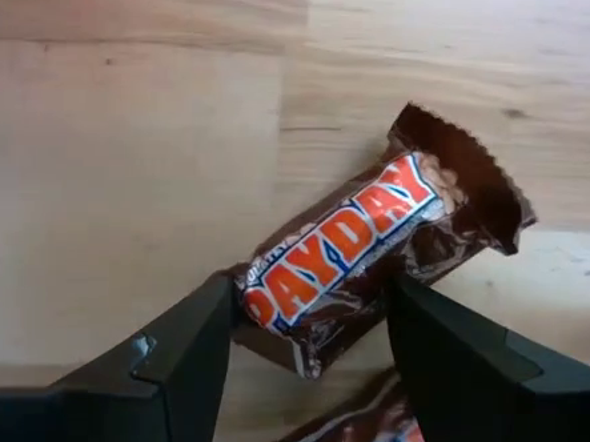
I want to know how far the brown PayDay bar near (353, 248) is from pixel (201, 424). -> 48 millimetres
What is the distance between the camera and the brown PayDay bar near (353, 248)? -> 99 millimetres
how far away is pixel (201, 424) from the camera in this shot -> 78 millimetres
